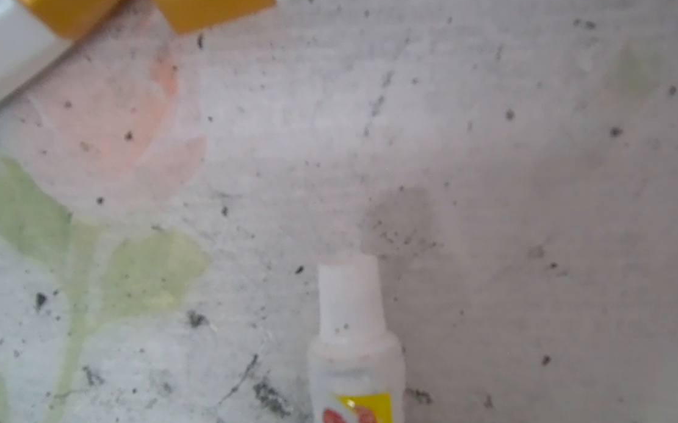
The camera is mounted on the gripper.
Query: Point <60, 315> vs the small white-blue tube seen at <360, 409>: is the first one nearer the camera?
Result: Nope
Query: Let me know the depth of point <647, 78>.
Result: 8.0 cm
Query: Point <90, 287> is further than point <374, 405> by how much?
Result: 2.8 cm
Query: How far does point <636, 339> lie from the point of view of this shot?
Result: 8.0 cm
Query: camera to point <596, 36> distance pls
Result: 8.1 cm
